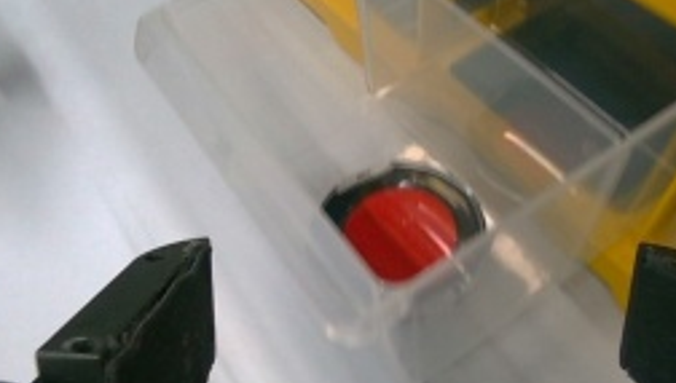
**Looking at this photo, is the point at (x=376, y=196) or the point at (x=422, y=132) farther from where the picture was taken?
[A] the point at (x=376, y=196) [B] the point at (x=422, y=132)**
[B]

**Estimate the camera's range to the point at (x=387, y=199).
[A] 20.8 centimetres [B] 39.7 centimetres**
[A]

**Let me know the depth of the point at (x=57, y=226).
[A] 39.6 centimetres [B] 11.2 centimetres [C] 26.0 centimetres [D] 17.1 centimetres**
[C]

**What's the range from the camera to the point at (x=258, y=293)?
[A] 12.6 centimetres [B] 6.9 centimetres [C] 23.0 centimetres**
[C]

**Which is nearer to us in this shot, the point at (x=135, y=237) or the point at (x=46, y=124)?
[A] the point at (x=135, y=237) [B] the point at (x=46, y=124)**
[A]

**How far off is the point at (x=57, y=226) from the point at (x=387, y=199)?
[A] 15.1 centimetres [B] 28.6 centimetres [C] 8.0 centimetres [D] 54.2 centimetres**
[A]

